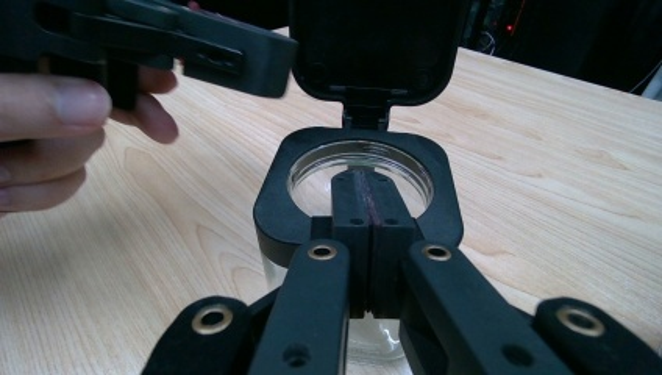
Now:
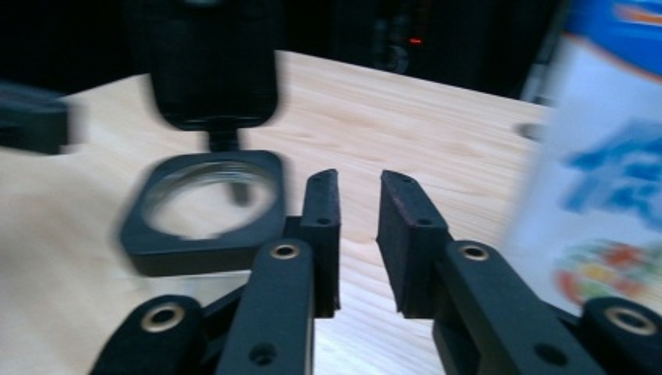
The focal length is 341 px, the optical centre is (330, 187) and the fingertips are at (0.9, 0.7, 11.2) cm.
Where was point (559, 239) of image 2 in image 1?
out of view
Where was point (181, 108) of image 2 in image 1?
[325, 74]
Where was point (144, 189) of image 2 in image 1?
[285, 162]
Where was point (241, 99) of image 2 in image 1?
[399, 70]
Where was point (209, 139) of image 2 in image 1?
[347, 114]
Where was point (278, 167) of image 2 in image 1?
[436, 158]
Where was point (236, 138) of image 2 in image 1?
[387, 116]
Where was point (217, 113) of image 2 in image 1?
[370, 84]
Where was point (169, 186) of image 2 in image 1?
[310, 162]
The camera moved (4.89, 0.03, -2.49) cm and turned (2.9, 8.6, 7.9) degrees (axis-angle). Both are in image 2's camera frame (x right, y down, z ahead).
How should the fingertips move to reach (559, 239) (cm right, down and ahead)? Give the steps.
Same point in image 1: out of view, so can't triangulate
Estimated depth ≈ 15.9 cm
Right of the camera = (x − centre x) × depth ÷ focal length = (559 − 330) × 15.9 ÷ 341 = 10.7 cm
Down from the camera = (y − centre y) × depth ÷ focal length = (239 − 187) × 15.9 ÷ 341 = 2.4 cm
Offset = (right, down, depth) − fingertips = (10.7, 2.4, 15.9) − (0.9, 0.7, 11.2) = (9.8, 1.7, 4.7) cm
If I closed now, would that point be between the fingertips? no
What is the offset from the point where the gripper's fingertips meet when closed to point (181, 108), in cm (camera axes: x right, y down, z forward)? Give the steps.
Same point in image 1: (325, 74)
Lens distortion: small
Corrected for the turn = (325, 74) rotated by (-2.9, -8.6, -7.9) degrees = (259, 96)
Shift in x = 259 − 181 = 78 px
Pixels from centre = 259 − 330 = -71 px
Depth = (focal length × move right − pixels from centre × move ahead) ÷ shift = (341 × 4.89 − (-71) × (-2.49)) ÷ 78 = (1667.49 − 176.79) ÷ 78 = 1490.7 ÷ 78 = 19.1 cm
Right of the camera = (x − centre x) × depth ÷ focal length = (181 − 330) × 19.1 ÷ 341 = -8.3 cm
Down from the camera = (y − centre y) × depth ÷ focal length = (108 − 187) × 19.1 ÷ 341 = -4.4 cm
Offset = (right, down, depth) − fingertips = (-8.3, -4.4, 19.1) − (0.9, 0.7, 11.2) = (-9.2, -5.1, 7.9) cm
If I closed now, would that point be between the fingertips? no
